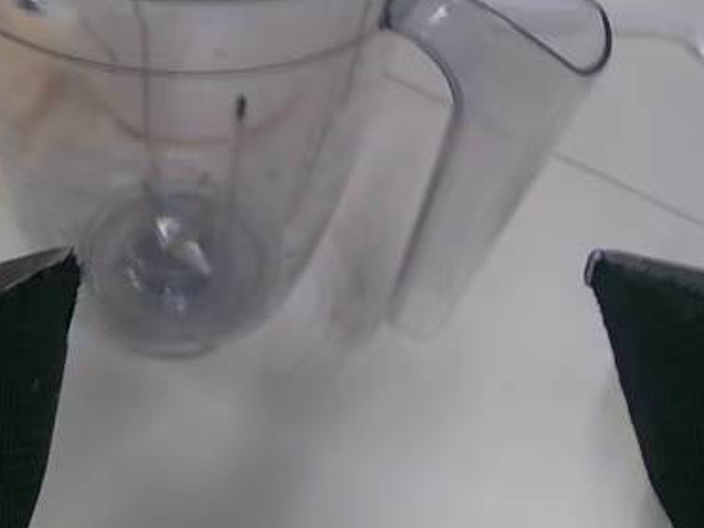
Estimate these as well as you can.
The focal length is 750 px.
(1) The spot at x=625, y=330 — depth?
A: 0.236m B: 0.061m C: 0.096m D: 0.150m
Solution: C
(2) The spot at x=665, y=447 — depth?
A: 0.086m B: 0.021m C: 0.042m
Solution: A
(3) The spot at x=70, y=280 — depth?
A: 0.150m B: 0.092m C: 0.057m D: 0.035m
Solution: B
(4) The spot at x=327, y=340 — depth?
A: 0.163m B: 0.292m
Solution: B
(5) The spot at x=703, y=295 — depth?
A: 0.056m B: 0.080m
Solution: B
(6) The spot at x=661, y=306 — depth?
A: 0.044m B: 0.087m
Solution: B
(7) Let me know whether the spot at x=636, y=359 is farther from the camera than 0.2m.
A: Yes B: No
Solution: B
